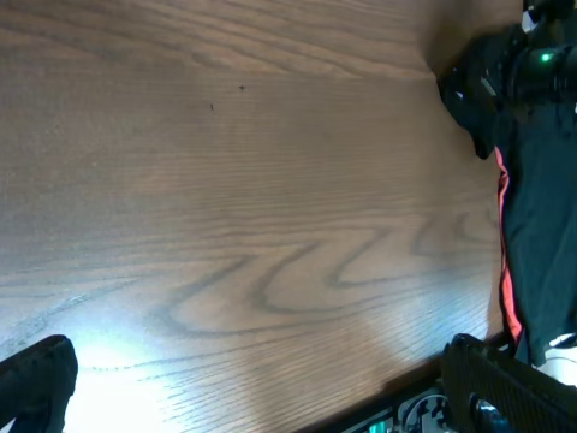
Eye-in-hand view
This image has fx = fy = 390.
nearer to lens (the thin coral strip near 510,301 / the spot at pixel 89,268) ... the spot at pixel 89,268
